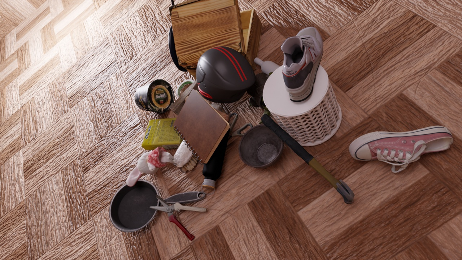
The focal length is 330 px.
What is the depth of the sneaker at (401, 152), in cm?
83.1
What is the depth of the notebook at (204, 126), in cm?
110.4
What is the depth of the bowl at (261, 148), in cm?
103.1
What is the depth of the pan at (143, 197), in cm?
113.4
